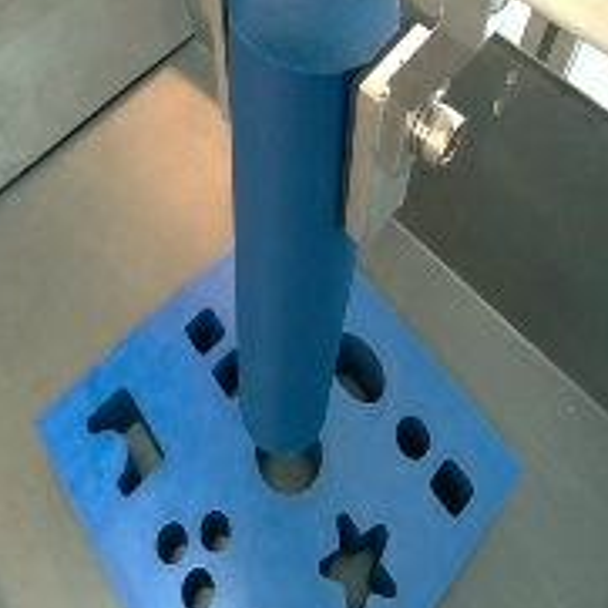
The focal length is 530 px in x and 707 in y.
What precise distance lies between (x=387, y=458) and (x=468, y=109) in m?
0.206

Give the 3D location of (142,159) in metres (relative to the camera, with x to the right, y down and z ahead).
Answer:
(-0.160, -0.108, 0.507)

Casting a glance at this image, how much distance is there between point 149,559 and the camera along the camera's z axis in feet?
1.018

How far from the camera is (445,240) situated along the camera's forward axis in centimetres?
46.2

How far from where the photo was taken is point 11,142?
47.7cm

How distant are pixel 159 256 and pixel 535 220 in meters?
0.311

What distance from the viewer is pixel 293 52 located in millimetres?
109

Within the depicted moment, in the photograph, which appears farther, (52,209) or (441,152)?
(52,209)

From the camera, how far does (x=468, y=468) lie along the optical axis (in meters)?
0.346

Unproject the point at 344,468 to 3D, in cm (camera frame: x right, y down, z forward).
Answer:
(2.5, 7.8, 34.0)

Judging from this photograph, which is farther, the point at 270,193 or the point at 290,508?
the point at 290,508

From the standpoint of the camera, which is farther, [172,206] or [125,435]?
[172,206]

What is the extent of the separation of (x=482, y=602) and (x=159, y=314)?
0.265 meters

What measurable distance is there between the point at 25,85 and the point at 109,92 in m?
0.081

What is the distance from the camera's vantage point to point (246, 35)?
11.0 cm

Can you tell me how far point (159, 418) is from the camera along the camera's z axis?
0.343 meters

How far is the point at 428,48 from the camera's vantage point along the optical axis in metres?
0.110
